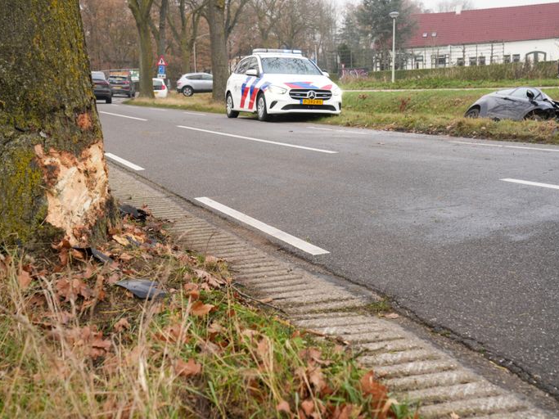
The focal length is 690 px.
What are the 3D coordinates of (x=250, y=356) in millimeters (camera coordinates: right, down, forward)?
(-106, 544, 2566)

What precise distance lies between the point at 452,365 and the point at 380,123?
554 inches

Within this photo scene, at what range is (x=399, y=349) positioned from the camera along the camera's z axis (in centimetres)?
304

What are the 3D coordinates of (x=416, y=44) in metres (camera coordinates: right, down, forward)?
(14.56, -17.56, 73.74)

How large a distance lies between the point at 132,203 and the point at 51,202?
3.11m

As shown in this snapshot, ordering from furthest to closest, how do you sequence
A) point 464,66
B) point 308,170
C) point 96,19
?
point 96,19 → point 464,66 → point 308,170

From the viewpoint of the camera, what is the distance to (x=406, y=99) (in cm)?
2725

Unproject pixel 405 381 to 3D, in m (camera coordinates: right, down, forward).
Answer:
(0.49, 0.67, 2.70)

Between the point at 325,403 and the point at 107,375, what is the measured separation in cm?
78

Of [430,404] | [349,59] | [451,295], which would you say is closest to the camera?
[430,404]

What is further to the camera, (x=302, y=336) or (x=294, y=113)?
(x=294, y=113)

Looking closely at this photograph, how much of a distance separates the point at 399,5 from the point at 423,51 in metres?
12.7

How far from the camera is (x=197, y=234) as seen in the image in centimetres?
547

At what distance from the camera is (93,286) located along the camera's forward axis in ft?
10.8

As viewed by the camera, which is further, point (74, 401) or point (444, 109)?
point (444, 109)

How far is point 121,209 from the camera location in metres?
5.42

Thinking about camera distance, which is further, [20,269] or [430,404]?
[20,269]

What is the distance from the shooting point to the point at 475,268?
4257 millimetres

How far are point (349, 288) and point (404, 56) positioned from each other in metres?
58.6

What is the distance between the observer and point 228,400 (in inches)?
91.8

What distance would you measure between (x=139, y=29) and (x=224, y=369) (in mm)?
34907

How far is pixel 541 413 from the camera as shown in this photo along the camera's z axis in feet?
8.14

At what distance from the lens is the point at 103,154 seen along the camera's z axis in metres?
4.18
